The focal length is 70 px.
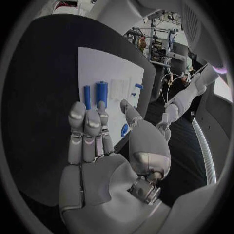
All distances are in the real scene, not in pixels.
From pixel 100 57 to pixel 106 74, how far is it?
0.047 meters

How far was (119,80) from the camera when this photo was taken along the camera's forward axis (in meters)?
0.230

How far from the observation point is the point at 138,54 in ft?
0.828

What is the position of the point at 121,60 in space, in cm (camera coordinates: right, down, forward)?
(2.1, -15.8, 19.8)

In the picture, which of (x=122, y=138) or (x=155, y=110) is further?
(x=155, y=110)

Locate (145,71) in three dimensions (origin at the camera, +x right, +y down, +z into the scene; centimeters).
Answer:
(19.7, -23.9, 36.6)

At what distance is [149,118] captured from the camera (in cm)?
167.8

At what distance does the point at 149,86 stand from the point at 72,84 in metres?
0.642

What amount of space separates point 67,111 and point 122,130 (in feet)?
1.016

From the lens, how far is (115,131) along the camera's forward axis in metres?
0.340

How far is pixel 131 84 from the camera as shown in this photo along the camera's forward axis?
0.295 meters

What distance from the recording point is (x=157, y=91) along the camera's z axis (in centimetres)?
122.9

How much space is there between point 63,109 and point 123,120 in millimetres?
295

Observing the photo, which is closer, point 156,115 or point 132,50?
point 132,50

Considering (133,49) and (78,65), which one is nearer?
(78,65)

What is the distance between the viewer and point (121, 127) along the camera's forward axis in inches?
14.93

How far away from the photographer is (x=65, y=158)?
0.564 ft
